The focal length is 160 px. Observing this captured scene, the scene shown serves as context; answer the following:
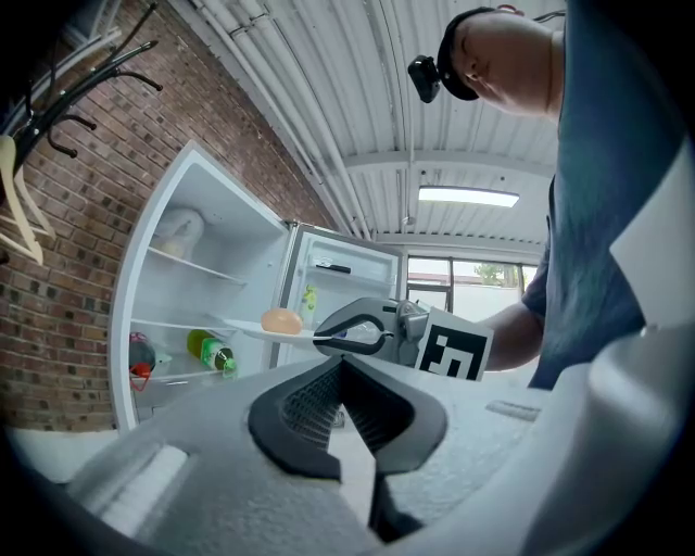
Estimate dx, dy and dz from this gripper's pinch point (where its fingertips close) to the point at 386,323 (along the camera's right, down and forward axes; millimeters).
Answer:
(38, 2, 76)

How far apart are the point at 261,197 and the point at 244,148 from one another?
0.41 metres

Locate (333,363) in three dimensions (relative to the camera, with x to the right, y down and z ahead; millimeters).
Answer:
(-8, 54, 94)

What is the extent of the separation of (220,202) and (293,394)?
61.8 cm

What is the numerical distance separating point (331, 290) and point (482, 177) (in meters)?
2.66

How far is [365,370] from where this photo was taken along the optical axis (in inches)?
3.23

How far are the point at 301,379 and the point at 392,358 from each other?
0.442 feet

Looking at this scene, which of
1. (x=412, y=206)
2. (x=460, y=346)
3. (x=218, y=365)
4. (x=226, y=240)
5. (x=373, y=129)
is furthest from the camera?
(x=412, y=206)

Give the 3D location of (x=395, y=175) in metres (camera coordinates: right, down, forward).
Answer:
(0.684, -1.420, 2.049)

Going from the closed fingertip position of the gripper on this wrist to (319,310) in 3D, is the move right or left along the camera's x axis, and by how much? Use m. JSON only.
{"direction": "left", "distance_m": 0.103}

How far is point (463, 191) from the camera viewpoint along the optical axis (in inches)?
59.05

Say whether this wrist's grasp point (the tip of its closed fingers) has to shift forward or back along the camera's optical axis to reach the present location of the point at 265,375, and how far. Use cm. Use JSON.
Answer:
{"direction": "back", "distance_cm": 3.4}

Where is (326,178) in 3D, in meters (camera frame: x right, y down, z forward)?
(-0.247, -1.153, 1.764)

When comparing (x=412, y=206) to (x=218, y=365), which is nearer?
(x=218, y=365)

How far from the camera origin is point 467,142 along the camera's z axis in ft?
4.33

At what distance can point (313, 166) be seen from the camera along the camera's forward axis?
156.5cm

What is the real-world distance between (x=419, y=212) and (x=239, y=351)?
3169 millimetres

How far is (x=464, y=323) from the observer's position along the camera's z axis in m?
0.14

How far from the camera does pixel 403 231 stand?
3.45 metres

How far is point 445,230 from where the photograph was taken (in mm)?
3146

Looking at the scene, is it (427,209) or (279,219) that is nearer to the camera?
(279,219)

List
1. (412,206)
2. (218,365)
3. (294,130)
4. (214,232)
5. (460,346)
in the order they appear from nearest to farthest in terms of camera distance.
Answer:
(460,346) < (218,365) < (214,232) < (294,130) < (412,206)

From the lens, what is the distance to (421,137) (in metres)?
1.42

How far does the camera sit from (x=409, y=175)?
6.120ft

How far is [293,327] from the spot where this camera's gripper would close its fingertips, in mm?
130

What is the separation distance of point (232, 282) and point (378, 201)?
102.55 inches
